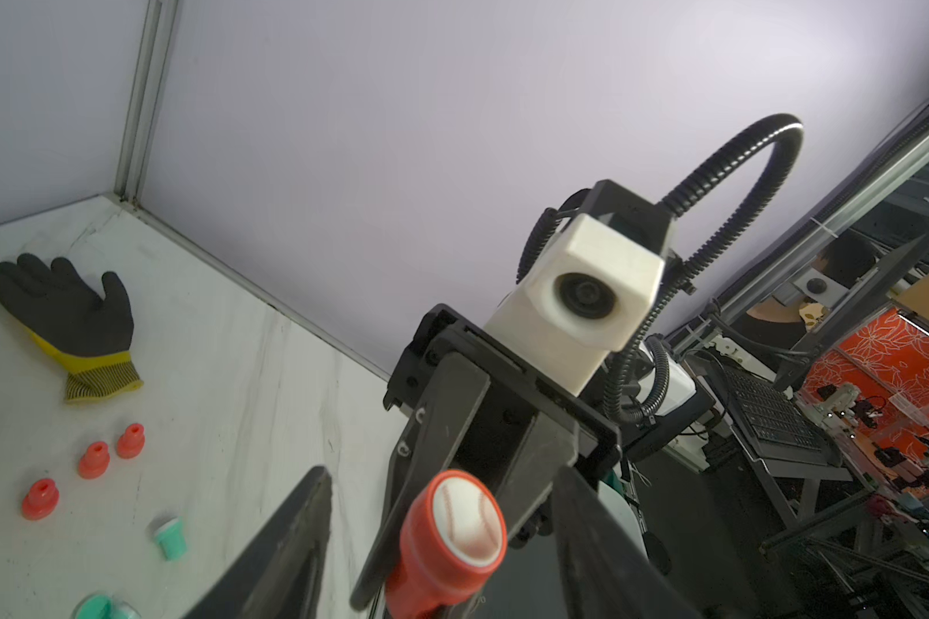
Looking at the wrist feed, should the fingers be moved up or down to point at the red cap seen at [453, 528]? down
